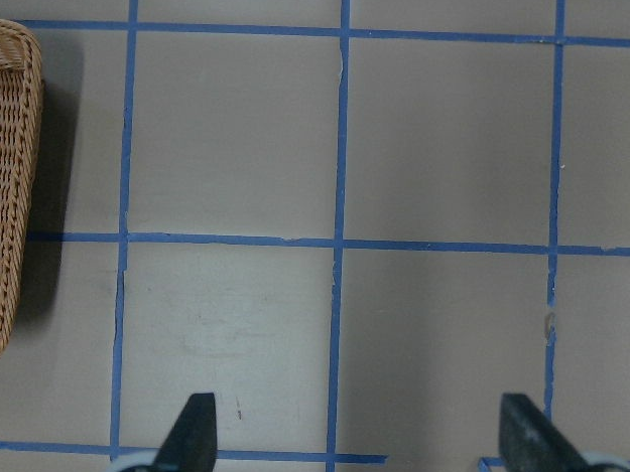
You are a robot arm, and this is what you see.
Report the depth value at pixel column 520, row 157. Answer in millimeters.
Answer: Approximately 526 mm.
What's the straight distance from pixel column 103, row 149 over to pixel column 357, row 335, in millimeters?
Answer: Approximately 354 mm.
What's the distance to pixel column 103, row 149 from the camera position, in millimeters?
Answer: Approximately 527 mm.
Under 700 mm from the camera, pixel column 357, row 335? Reply YES or NO.
Answer: YES.
How far is pixel column 355, row 189 away from pixel column 258, row 120, in millimeters?
Answer: Approximately 134 mm.
